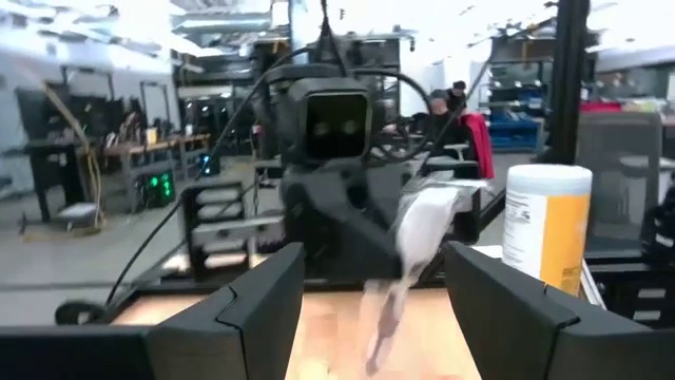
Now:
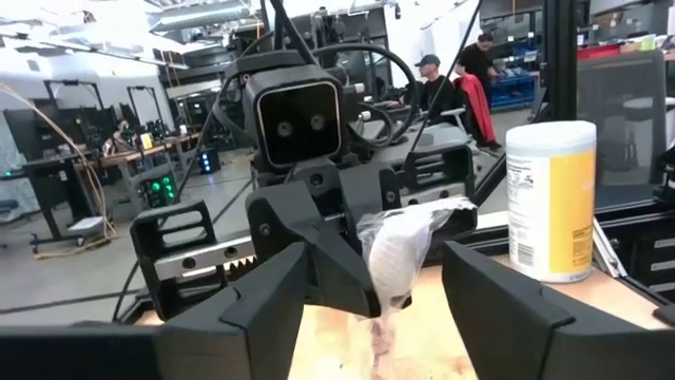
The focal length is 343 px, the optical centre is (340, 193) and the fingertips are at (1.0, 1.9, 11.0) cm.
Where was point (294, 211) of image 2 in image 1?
[328, 195]
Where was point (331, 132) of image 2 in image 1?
[359, 138]
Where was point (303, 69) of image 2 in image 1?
[343, 80]
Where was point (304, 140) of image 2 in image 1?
[335, 141]
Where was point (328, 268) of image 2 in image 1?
[354, 242]
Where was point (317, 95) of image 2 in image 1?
[353, 103]
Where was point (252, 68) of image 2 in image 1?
[295, 75]
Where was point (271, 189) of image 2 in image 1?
[307, 176]
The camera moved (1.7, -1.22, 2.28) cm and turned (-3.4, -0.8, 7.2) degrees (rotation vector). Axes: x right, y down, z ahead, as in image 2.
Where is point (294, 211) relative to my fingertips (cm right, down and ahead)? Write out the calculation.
Same point in image 1: (328, 195)
Lens distortion: small
Corrected for the turn = (328, 195) rotated by (3.4, 0.8, -7.2) degrees = (332, 176)
Shift in x = 332 − 294 = 38 px
Pixels from centre = 332 − 340 = -8 px
Depth = (focal length × move right − pixels from centre × move ahead) / shift = (343 × 1.7 − (-8) × 2.28) / 38 = (583.1 − (-18.24)) / 38 = 601.34 / 38 = 15.8 cm
Right of the camera = (x − centre x) × depth / focal length = (294 − 340) × 15.8 / 343 = -2.1 cm
Down from the camera = (y − centre y) × depth / focal length = (211 − 193) × 15.8 / 343 = 0.8 cm
From the fingertips = (right, down, depth) − fingertips = (-2.1, 0.8, 15.8) − (1.0, 1.9, 11.0) = (-3.1, -1.1, 4.8) cm
Would the fingertips close on that exact spot? no
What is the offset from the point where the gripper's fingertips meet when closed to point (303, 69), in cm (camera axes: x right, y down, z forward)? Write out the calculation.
Same point in image 1: (343, 80)
Lens distortion: small
Corrected for the turn = (343, 80) rotated by (3.4, 0.8, -7.2) degrees = (332, 57)
Shift in x = 332 − 303 = 29 px
Pixels from centre = 332 − 340 = -8 px
Depth = (focal length × move right − pixels from centre × move ahead) / shift = (343 × 1.7 − (-8) × 2.28) / 29 = (583.1 − (-18.24)) / 29 = 601.34 / 29 = 20.7 cm
Right of the camera = (x − centre x) × depth / focal length = (303 − 340) × 20.7 / 343 = -2.2 cm
Down from the camera = (y − centre y) × depth / focal length = (69 − 193) × 20.7 / 343 = -7.5 cm
From the fingertips = (right, down, depth) − fingertips = (-2.2, -7.5, 20.7) − (1.0, 1.9, 11.0) = (-3.2, -9.4, 9.7) cm
Would the fingertips close on that exact spot? no
